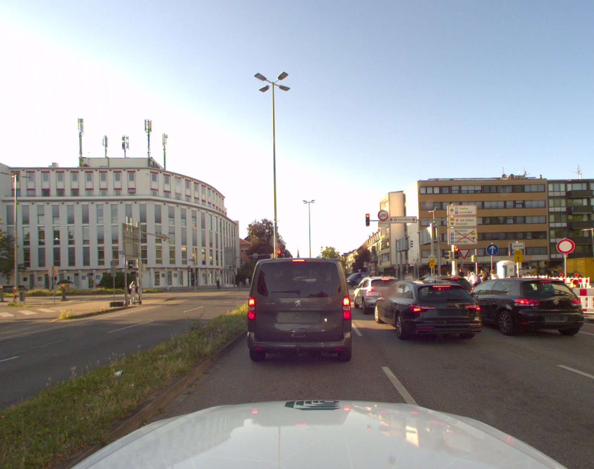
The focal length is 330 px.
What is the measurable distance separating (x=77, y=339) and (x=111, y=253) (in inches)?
2182

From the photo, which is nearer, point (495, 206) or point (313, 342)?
point (313, 342)

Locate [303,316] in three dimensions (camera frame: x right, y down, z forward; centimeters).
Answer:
(11, 138, 551)

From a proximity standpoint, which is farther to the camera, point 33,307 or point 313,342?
point 33,307

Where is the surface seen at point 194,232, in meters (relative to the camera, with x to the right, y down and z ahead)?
(-19.71, -0.21, 65.45)

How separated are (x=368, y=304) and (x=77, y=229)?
199ft

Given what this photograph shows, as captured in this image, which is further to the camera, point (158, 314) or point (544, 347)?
point (158, 314)

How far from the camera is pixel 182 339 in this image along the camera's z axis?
273 inches

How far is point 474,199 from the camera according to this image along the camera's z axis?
5952 centimetres

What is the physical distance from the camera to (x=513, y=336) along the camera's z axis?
25.3 ft

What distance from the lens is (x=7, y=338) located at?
10.0m

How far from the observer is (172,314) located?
15.2 meters

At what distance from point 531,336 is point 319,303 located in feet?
19.3

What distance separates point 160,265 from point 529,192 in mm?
67128

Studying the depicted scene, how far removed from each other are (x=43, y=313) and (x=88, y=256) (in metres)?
42.4

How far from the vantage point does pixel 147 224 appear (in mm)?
59022

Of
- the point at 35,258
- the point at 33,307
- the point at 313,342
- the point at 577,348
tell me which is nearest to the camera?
the point at 313,342

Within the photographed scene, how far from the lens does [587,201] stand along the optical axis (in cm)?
6002

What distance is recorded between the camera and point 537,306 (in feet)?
24.8

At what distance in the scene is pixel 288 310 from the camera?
218 inches

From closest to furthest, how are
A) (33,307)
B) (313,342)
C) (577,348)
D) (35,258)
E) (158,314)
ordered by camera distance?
(313,342)
(577,348)
(158,314)
(33,307)
(35,258)

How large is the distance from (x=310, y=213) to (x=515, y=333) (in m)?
49.6

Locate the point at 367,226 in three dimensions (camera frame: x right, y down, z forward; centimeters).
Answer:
(475, -43, 2227)
